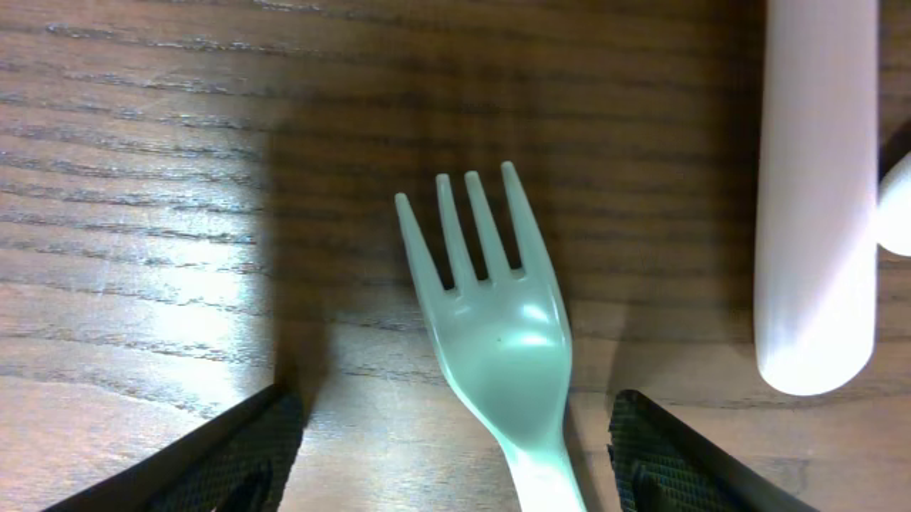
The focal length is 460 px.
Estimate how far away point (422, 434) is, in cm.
10.2
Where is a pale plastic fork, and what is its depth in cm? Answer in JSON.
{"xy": [494, 319], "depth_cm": 8.3}
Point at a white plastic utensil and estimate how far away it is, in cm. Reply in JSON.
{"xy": [814, 306], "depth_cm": 8.6}
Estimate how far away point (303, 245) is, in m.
0.082
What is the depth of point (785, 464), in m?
0.112
